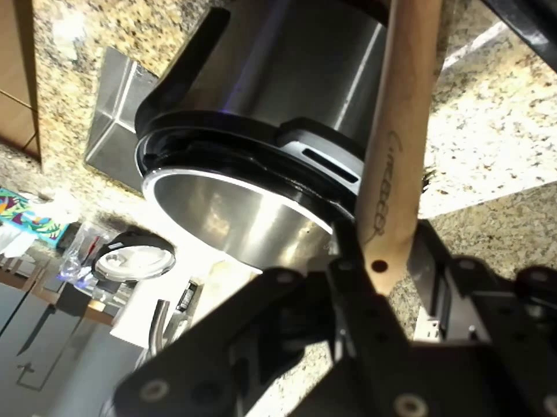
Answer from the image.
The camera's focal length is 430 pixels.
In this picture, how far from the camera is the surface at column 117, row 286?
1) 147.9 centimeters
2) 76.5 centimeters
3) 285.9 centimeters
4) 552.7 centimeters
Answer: 1)
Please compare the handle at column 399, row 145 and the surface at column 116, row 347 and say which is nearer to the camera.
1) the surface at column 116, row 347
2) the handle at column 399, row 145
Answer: 2)
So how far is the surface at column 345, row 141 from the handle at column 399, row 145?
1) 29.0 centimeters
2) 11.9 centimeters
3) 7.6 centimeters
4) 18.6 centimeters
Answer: 2)
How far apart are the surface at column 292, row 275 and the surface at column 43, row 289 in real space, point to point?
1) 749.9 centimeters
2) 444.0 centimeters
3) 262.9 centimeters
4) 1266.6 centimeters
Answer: 3)
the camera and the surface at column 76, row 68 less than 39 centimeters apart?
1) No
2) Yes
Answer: 1)
